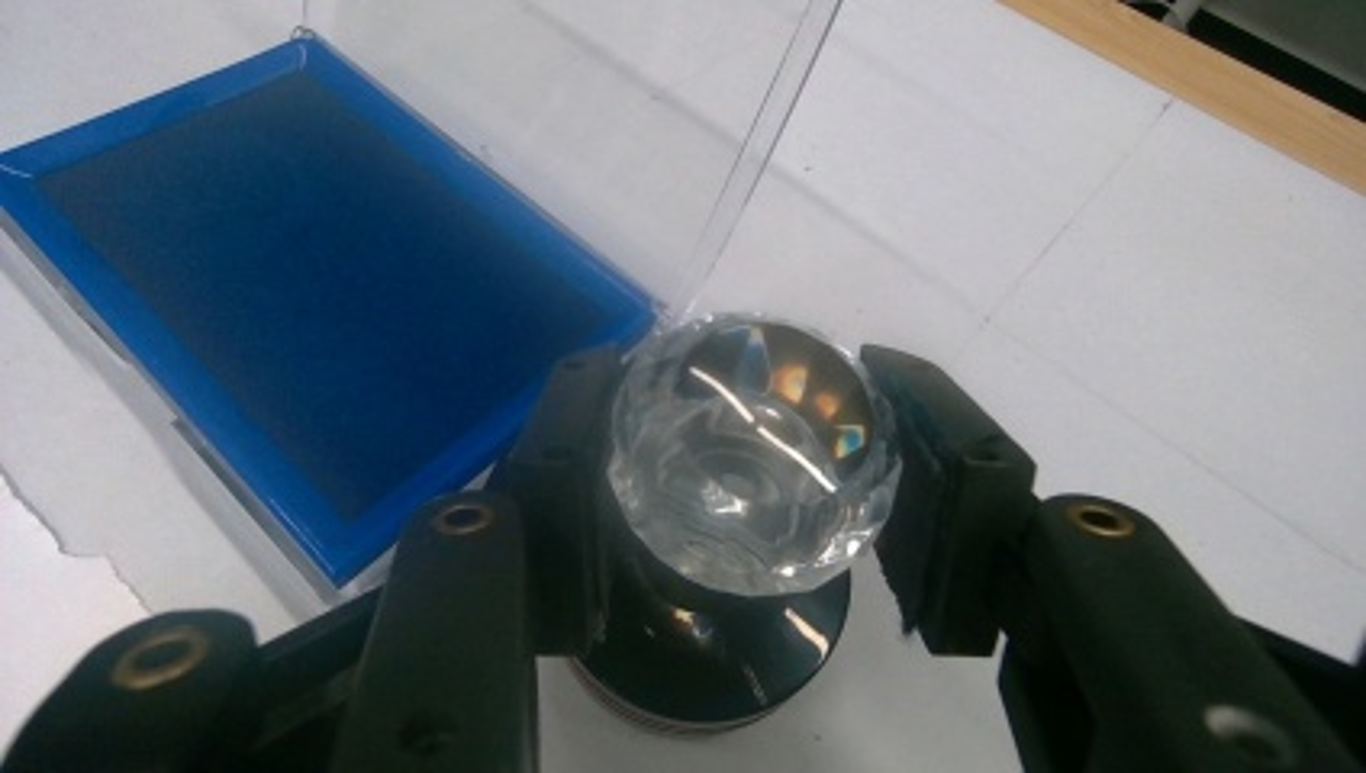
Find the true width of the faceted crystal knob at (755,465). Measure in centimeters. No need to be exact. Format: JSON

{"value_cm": 3}

